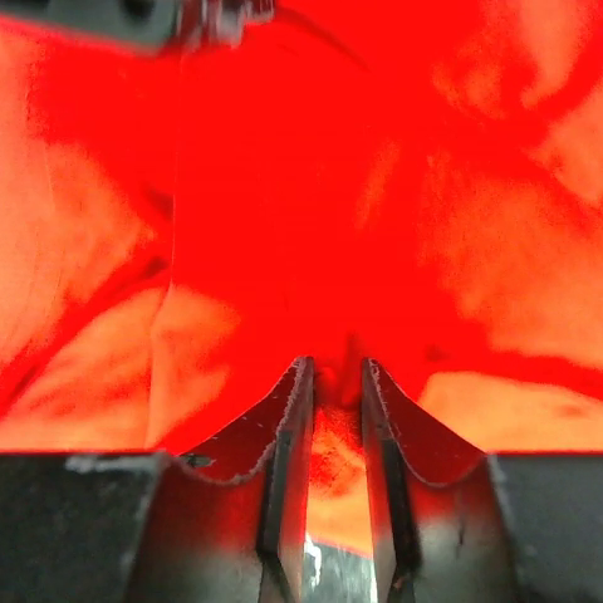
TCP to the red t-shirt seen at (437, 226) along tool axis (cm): 3.4
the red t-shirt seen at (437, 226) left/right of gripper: right
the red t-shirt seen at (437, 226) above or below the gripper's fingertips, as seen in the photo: above
